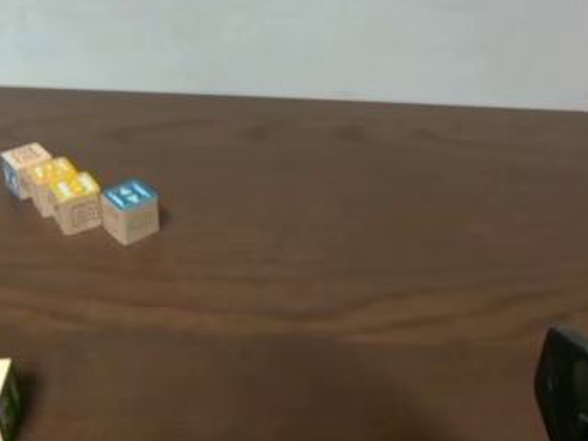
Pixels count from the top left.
With the gripper as reference, the green-faced cube seen at <6, 402> sits to the left.
For the arm to point straight at the green-faced cube seen at <6, 402>, its up/down shift in the gripper's own frame is 129 millimetres down.
Measured along the approach axis, the fingertips are short of the green-faced cube seen at <6, 402> by 115 millimetres.
